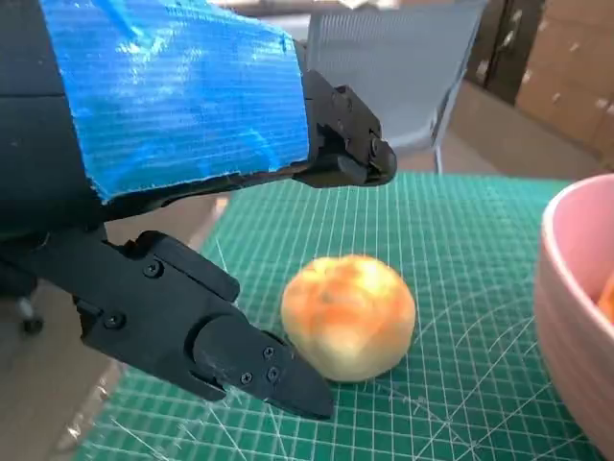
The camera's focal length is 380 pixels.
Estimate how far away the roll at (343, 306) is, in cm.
20.9
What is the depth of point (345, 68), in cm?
82.9
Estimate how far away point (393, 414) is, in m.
0.20
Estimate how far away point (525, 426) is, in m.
0.19
